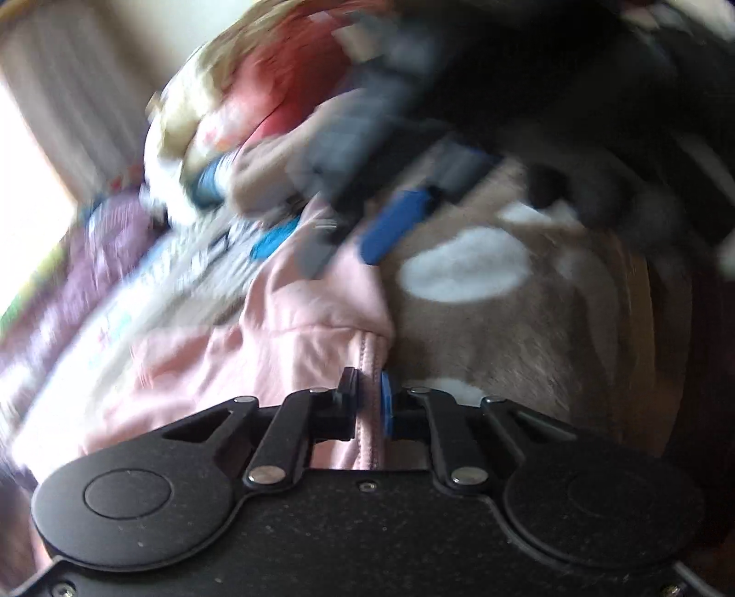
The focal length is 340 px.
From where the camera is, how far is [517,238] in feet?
0.617

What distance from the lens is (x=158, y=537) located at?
38mm

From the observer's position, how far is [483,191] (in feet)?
0.779

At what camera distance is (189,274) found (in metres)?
0.514

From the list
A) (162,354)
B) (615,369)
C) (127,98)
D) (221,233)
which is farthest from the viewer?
(127,98)

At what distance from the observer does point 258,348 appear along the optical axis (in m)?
0.218

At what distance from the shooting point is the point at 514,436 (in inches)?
2.79

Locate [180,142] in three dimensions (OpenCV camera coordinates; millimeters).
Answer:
(-523, -424, 777)

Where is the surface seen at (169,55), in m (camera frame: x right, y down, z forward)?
(-1.055, -1.265, 1.235)

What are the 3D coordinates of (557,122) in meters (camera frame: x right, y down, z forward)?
(0.057, -0.052, 0.082)

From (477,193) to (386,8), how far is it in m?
0.694

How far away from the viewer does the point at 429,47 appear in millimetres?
68

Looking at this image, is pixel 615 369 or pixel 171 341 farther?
pixel 171 341

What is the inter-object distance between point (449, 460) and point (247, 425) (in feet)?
0.172

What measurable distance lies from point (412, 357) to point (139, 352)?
291 mm

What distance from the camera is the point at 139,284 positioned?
81.9 centimetres

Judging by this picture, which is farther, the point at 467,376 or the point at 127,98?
the point at 127,98

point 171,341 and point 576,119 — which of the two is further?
point 171,341

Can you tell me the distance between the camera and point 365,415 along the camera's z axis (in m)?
0.128

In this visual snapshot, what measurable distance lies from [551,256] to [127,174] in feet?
6.327

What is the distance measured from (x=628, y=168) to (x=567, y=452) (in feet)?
0.290

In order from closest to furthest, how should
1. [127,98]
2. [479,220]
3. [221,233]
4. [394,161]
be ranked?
[394,161] → [479,220] → [221,233] → [127,98]
